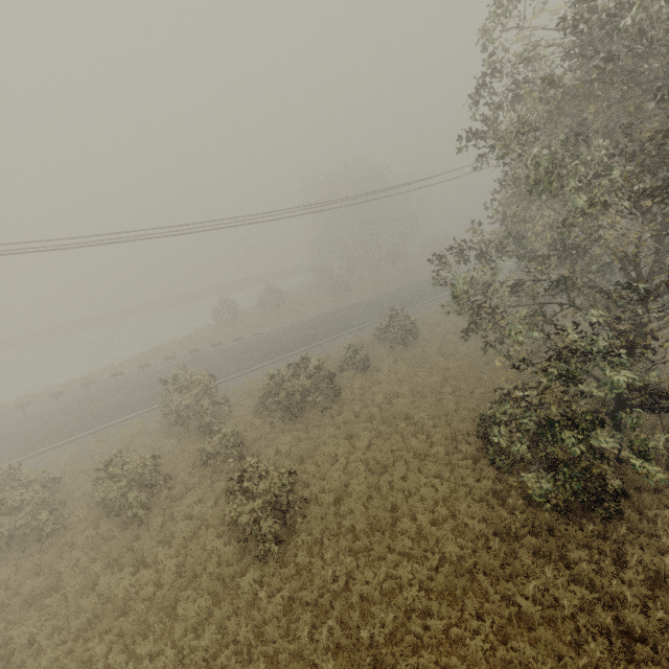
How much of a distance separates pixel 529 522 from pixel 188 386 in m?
16.7

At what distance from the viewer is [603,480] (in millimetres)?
9883

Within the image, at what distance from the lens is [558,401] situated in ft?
30.1

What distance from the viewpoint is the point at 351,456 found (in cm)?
1456

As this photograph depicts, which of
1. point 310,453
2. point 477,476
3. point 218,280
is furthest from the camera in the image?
point 218,280

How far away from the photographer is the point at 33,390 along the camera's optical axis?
100ft

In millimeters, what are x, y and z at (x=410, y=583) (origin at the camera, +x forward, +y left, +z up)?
(9953, -2255, -7418)

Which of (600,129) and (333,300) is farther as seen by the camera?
(333,300)

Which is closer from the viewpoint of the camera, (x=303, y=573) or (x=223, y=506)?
(x=303, y=573)

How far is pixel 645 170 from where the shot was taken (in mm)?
6016

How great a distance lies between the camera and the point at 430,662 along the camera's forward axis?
26.9 feet

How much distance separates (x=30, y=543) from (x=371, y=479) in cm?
1385

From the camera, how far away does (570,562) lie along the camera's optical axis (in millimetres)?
9711

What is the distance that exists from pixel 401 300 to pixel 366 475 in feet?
78.4

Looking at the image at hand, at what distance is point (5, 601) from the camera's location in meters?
11.2

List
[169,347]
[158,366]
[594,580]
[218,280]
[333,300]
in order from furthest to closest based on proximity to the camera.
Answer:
[218,280] → [333,300] → [169,347] → [158,366] → [594,580]

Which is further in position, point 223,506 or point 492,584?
point 223,506

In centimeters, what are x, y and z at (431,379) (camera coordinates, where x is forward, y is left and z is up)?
(1953, -565, -266)

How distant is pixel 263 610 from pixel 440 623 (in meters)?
4.95

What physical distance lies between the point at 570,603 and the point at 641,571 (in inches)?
84.5
